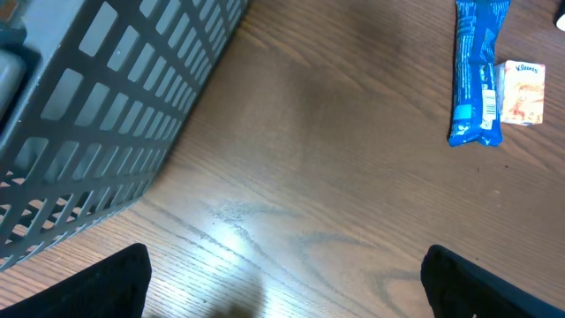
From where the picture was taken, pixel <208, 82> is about fourteen inches away.
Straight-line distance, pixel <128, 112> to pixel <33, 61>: four inches.
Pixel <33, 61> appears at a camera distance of four inches.
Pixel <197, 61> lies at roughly eleven inches from the camera.
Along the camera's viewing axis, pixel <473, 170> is fifteen inches out.
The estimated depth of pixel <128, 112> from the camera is eight inches.
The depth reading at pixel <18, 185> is five inches.
